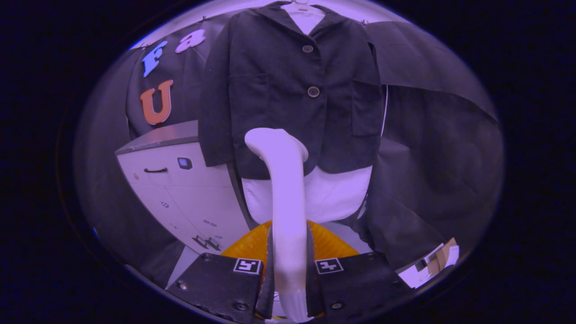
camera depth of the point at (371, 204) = 0.984 meters
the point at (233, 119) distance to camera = 0.241 meters
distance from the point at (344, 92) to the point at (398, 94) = 0.711 meters
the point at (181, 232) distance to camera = 0.476 meters
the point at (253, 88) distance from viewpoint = 0.224 meters
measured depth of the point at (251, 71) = 0.215 meters
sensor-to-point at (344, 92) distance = 0.250 meters
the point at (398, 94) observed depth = 0.590 meters
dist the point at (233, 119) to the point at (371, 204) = 1.144 meters
